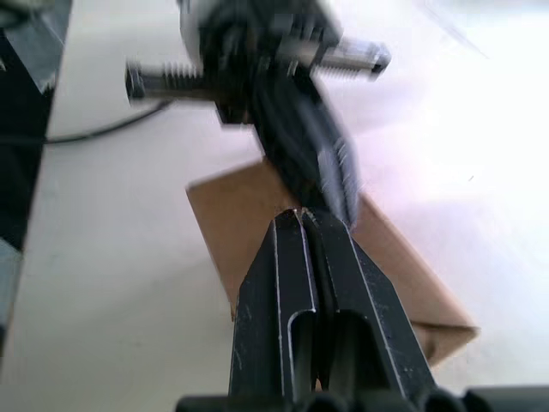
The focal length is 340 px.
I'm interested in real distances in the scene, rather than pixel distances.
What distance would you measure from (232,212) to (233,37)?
0.07m

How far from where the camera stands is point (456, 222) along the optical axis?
19.8 centimetres

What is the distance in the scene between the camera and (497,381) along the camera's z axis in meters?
0.14

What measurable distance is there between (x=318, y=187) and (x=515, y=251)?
141mm

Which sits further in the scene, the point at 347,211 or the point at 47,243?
the point at 47,243

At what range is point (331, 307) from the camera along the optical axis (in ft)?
0.20

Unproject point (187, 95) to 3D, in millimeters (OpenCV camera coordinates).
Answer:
(-37, -46, 143)

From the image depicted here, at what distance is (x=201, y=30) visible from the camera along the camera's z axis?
13.6cm

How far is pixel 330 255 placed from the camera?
2.76 inches

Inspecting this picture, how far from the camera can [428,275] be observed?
0.11m

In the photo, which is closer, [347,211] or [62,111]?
[347,211]

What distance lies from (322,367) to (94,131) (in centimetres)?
25.5

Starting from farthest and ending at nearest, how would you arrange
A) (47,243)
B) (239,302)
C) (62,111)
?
(62,111)
(47,243)
(239,302)

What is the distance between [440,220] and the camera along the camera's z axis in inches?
7.84

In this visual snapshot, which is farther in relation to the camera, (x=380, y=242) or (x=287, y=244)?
(x=380, y=242)

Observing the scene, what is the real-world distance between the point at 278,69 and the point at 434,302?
0.10 m

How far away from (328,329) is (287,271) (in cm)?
1.3

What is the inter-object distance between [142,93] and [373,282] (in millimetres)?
118

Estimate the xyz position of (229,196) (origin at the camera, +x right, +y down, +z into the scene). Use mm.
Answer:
(-19, -3, 141)

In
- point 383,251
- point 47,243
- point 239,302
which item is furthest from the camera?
point 47,243

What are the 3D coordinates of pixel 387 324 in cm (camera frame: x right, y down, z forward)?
(2.0, 2.1, 5.9)

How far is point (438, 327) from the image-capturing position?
0.337 ft

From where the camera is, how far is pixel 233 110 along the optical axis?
0.15 metres
